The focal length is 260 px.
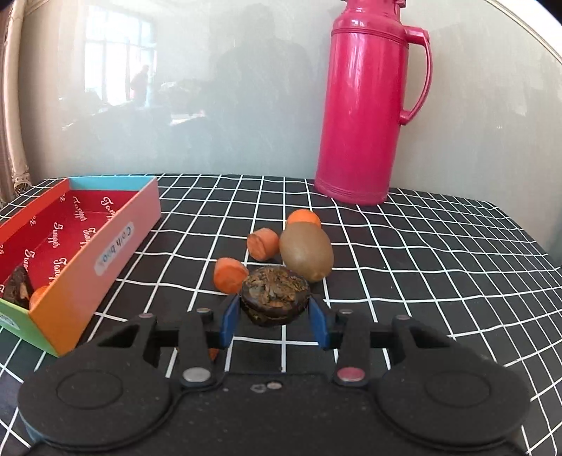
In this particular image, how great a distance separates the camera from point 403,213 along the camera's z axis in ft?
1.266

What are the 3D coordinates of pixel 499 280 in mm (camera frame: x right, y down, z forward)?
(291, 56, 245)

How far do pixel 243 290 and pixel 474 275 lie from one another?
11.45 inches

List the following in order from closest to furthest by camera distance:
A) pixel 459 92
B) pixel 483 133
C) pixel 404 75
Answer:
pixel 404 75
pixel 459 92
pixel 483 133

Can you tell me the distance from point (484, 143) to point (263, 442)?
0.677 meters

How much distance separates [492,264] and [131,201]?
18.08 inches

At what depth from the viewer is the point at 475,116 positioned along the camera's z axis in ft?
1.331

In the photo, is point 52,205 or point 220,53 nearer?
point 52,205

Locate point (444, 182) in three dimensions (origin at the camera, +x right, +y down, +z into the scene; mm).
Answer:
(381, -125, 493)

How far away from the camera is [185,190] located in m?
0.403

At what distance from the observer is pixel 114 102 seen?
42.5 cm

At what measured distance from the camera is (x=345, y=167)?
38.3 cm

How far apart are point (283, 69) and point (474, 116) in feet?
1.392

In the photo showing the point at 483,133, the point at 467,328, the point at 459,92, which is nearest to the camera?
the point at 467,328

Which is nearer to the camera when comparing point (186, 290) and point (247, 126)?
point (186, 290)

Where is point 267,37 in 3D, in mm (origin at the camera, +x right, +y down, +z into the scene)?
(-15, -362, 370)

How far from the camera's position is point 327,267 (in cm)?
22.4

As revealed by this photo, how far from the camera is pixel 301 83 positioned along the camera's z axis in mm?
416

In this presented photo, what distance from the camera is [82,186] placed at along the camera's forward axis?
30.0 cm

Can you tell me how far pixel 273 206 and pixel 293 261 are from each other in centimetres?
16.1

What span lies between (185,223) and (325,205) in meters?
0.203

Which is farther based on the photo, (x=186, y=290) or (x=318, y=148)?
(x=318, y=148)

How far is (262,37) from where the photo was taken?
1.214ft
